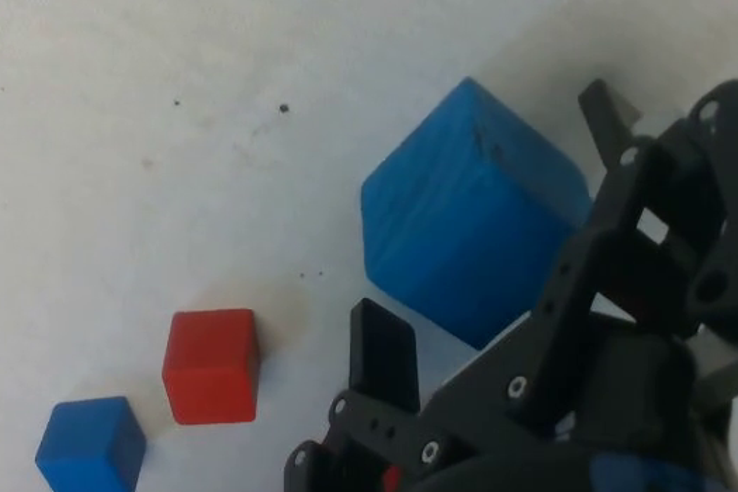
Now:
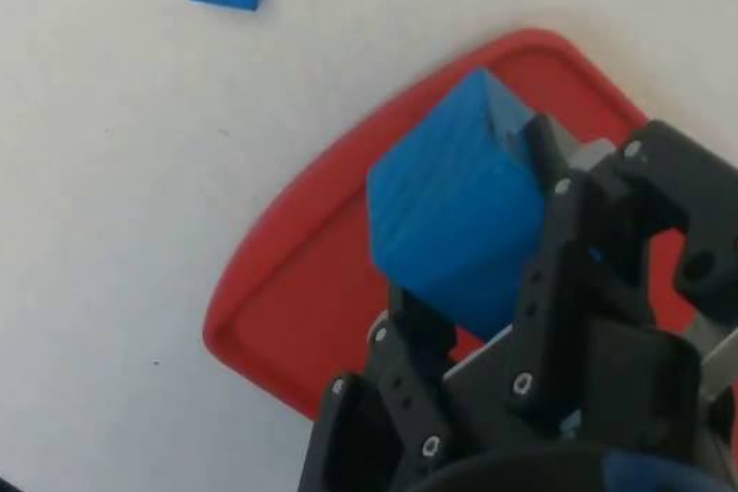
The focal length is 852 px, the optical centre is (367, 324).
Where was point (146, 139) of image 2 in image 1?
out of view
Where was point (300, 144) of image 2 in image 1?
out of view
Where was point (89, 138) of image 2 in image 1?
out of view
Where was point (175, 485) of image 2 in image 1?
out of view
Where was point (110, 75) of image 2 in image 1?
out of view
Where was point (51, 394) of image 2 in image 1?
out of view
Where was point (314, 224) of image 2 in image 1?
out of view
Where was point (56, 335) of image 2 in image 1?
out of view
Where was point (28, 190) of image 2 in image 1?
out of view
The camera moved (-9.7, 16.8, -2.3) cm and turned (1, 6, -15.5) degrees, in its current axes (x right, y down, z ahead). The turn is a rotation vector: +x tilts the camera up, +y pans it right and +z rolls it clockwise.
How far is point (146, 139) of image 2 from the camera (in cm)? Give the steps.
Same point in image 1: out of view, so can't triangulate
Depth ~ 41.8 cm
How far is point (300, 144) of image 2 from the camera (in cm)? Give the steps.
Same point in image 1: out of view, so can't triangulate
Depth ~ 41.3 cm
